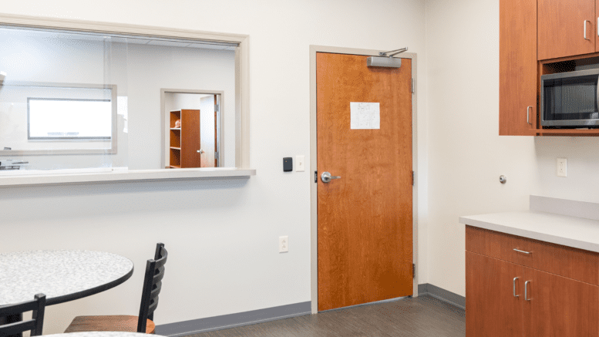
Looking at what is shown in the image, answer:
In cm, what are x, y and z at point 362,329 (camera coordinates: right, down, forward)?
(44, 110, 354)

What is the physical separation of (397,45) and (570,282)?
232cm

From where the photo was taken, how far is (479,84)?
145 inches

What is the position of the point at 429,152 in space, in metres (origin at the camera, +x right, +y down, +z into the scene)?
(1.09, -0.14, 4.23)

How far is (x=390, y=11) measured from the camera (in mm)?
4038

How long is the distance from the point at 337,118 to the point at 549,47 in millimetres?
1583

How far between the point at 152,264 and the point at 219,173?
1.32 m

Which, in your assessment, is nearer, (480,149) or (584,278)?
(584,278)

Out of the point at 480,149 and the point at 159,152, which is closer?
the point at 480,149

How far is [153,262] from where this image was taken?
2164 mm

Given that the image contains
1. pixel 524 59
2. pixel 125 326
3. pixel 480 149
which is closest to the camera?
pixel 125 326

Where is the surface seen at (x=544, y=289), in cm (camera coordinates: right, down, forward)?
(124, 61, 258)

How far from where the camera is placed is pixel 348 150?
3.92 metres

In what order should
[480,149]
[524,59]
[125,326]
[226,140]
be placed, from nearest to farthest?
[125,326], [524,59], [480,149], [226,140]

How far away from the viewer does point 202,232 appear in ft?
11.4

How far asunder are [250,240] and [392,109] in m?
1.53

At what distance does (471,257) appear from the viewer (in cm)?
303

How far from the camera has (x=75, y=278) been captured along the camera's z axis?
2047 millimetres

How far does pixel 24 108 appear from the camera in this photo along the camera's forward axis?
3.13 m

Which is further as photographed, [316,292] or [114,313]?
[316,292]

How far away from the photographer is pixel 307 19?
3738 millimetres

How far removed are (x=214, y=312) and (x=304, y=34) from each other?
2.07m

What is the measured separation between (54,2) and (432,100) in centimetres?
282
